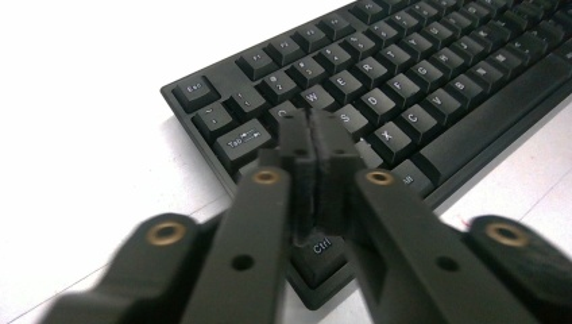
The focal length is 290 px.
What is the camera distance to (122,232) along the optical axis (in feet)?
0.426

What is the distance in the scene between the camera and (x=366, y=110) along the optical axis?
0.477 feet

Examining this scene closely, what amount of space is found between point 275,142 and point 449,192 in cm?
8.0

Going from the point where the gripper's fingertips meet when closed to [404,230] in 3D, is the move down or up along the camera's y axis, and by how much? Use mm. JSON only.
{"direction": "down", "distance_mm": 18}

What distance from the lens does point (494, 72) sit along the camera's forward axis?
0.159 metres

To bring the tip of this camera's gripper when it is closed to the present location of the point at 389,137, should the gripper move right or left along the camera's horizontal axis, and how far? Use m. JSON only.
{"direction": "right", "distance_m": 0.043}

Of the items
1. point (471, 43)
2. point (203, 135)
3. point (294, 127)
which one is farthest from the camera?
point (471, 43)

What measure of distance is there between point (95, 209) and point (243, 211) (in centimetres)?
10.8

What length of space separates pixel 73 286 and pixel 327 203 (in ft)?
0.368

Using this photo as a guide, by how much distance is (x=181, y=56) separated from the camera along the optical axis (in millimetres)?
189

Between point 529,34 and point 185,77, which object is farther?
point 529,34

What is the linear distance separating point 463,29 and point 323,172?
0.541 ft

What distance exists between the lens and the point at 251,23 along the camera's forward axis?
20.8cm

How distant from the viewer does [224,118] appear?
0.138m

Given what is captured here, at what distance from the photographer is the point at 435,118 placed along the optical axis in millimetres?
148

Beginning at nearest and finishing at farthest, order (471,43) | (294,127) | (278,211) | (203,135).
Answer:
(278,211) → (294,127) → (203,135) → (471,43)

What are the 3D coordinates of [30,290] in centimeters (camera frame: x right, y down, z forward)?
(-10.2, 5.1, 11.6)

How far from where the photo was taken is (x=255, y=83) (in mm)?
153

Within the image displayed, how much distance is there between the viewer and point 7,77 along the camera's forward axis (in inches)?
6.90

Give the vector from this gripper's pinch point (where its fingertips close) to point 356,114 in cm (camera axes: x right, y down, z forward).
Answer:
(2.9, -1.8, 3.3)

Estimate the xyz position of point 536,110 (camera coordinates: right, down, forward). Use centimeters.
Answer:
(13.2, -2.7, 15.3)

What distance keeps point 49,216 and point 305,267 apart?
0.119m

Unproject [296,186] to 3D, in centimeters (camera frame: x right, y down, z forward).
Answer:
(0.3, 0.7, 7.8)

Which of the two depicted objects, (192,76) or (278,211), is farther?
(192,76)

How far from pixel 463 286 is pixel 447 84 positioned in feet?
0.480

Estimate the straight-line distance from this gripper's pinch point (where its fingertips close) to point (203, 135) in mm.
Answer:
54

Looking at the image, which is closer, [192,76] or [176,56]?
[192,76]
